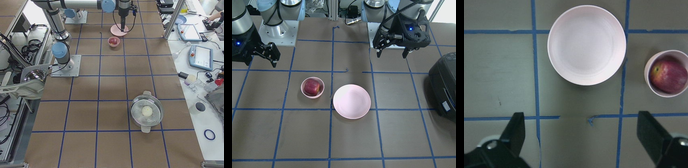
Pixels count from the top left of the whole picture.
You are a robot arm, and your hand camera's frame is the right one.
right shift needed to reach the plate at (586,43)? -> yes
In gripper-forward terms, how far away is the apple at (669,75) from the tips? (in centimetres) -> 30.1 cm
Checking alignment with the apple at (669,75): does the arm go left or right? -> right
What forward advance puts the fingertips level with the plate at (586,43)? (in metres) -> 0.351 m
